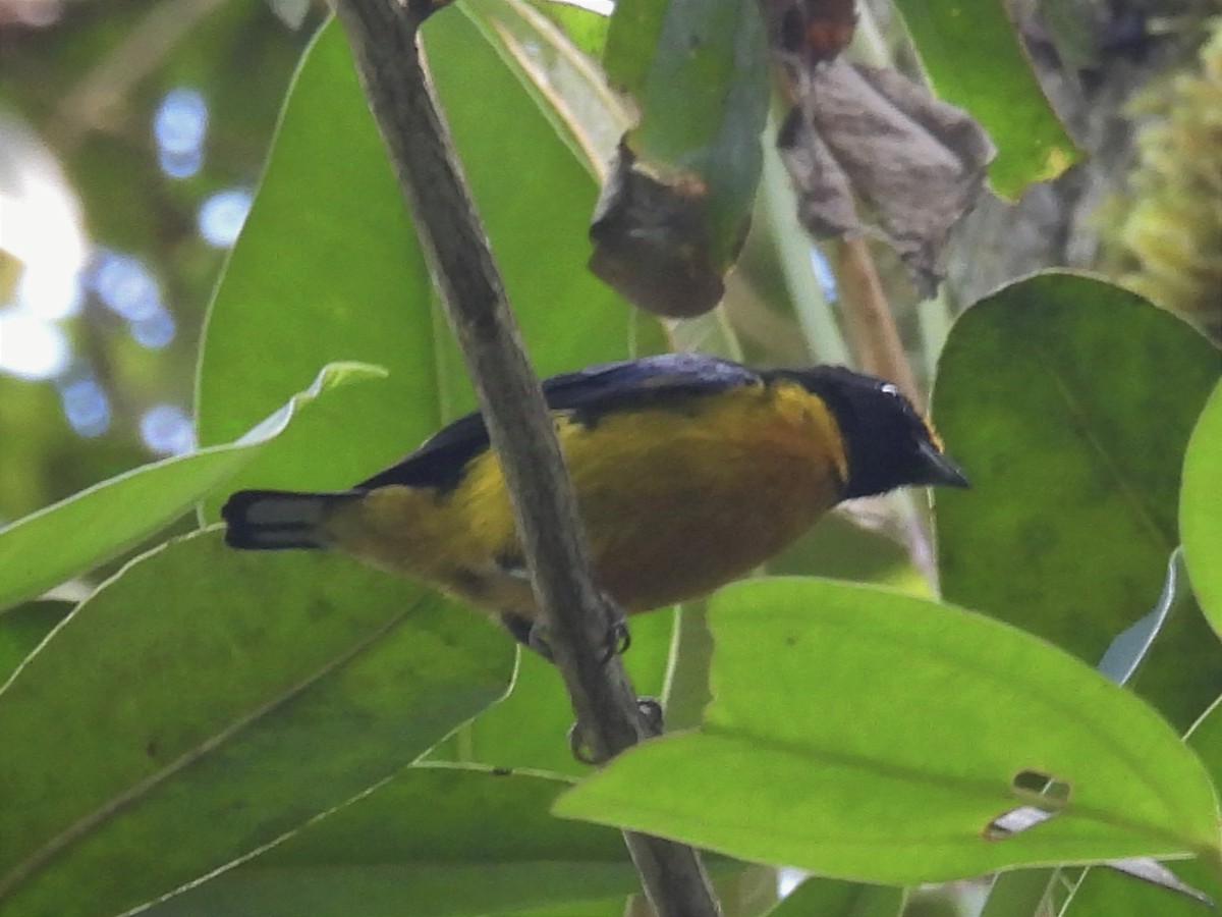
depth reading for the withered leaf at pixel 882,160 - 0.32 meters
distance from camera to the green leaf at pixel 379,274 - 0.35 meters
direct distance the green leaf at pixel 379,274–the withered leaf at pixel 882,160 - 0.08 meters
